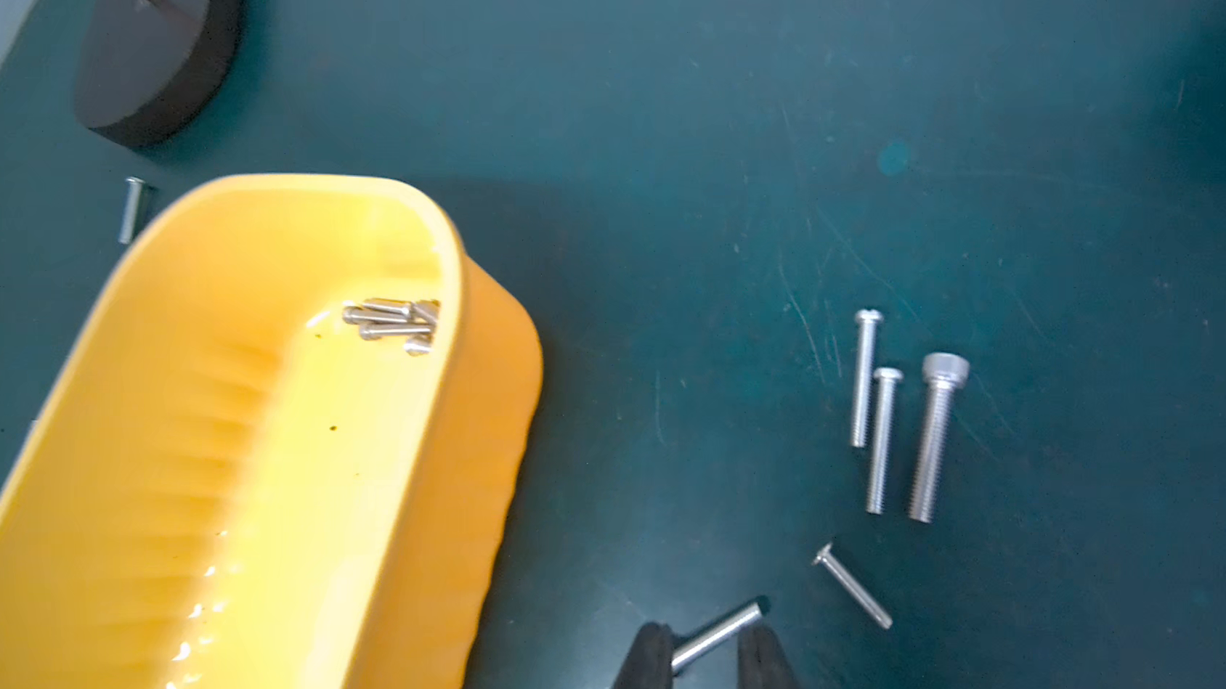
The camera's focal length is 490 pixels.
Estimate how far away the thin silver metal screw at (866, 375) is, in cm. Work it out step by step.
True size ≈ 4.4 cm
Edges: (864, 446), (869, 309)
Apparent size = √((869 − 864)² + (446 − 309)²) = 137 px
Depth = focal length × true size / apparent size = 490 × 4.4 / 137 = 15.7 cm
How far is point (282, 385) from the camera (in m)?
0.23
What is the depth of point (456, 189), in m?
0.25
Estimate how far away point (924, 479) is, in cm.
15.2
